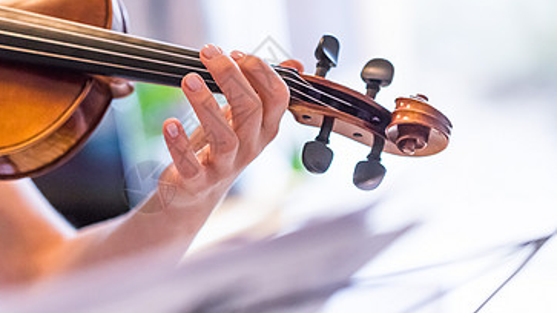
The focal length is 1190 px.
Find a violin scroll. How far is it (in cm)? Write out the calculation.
Location: (362, 117)
Edge pixels: (283, 75), (442, 149)
Size in pixels = sqrt((442 - 283)^2 + (149 - 75)^2) = 175 px
Physical size: about 10.6 cm
Depth = focal length * physical size / size in pixels = 1190 * 10.6 / 175 = 72.1 cm
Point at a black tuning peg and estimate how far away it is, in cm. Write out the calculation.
Location: (319, 149)
Edge pixels: (312, 172), (329, 118)
Size in pixels = sqrt((329 - 312)^2 + (172 - 118)^2) = 57 px
Physical size: about 3.3 cm
Depth = focal length * physical size / size in pixels = 1190 * 3.3 / 57 = 68.9 cm
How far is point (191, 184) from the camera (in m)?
0.709
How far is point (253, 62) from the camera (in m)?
0.695
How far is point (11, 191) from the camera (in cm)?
84.3
